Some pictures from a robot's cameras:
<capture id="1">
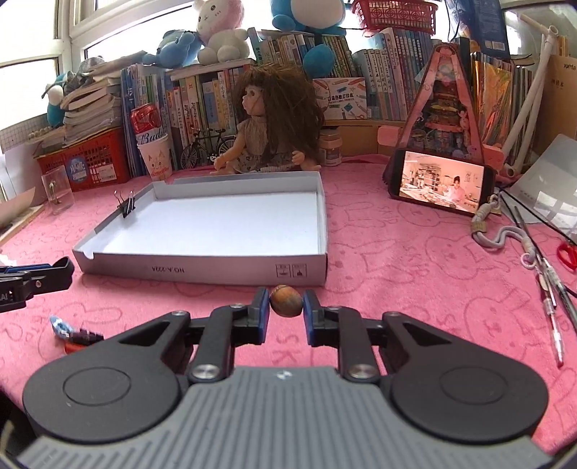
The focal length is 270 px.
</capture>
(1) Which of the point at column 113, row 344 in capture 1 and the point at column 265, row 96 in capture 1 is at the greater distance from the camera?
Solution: The point at column 265, row 96 in capture 1
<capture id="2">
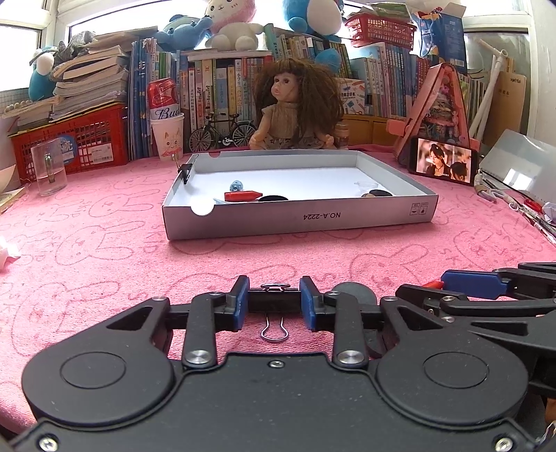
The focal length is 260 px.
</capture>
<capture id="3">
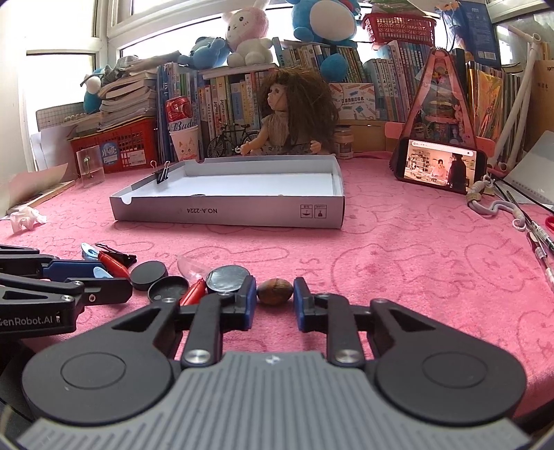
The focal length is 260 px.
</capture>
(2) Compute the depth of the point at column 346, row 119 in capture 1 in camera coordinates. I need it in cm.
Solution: Approximately 55.7 centimeters
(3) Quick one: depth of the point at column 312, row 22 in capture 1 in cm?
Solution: Approximately 50.7 centimeters
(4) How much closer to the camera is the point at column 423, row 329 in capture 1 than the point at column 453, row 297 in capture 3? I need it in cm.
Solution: 7.6 centimeters
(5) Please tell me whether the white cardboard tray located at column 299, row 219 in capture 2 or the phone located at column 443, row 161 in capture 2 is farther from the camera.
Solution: The phone
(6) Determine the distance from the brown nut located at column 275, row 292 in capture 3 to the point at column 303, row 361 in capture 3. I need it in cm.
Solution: Approximately 9.8 centimeters
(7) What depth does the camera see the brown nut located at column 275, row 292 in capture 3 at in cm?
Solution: Approximately 15.3 centimeters
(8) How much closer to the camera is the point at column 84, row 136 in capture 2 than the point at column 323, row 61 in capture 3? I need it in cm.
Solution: 9.0 centimeters
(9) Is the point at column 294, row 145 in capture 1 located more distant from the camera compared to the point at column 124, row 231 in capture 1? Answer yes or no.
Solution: Yes
